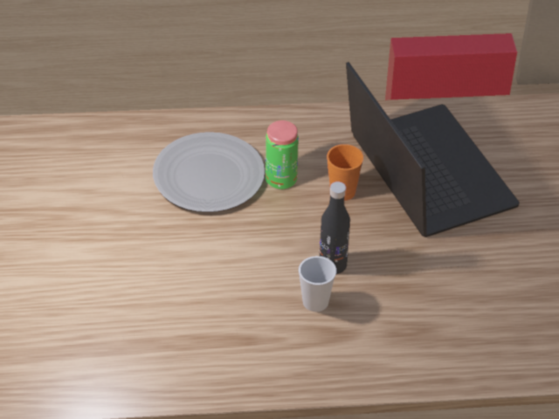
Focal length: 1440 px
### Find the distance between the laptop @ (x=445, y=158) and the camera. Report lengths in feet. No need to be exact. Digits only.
11

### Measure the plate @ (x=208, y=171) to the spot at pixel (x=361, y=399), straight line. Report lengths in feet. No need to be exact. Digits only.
2

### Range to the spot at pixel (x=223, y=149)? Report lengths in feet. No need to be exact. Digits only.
11

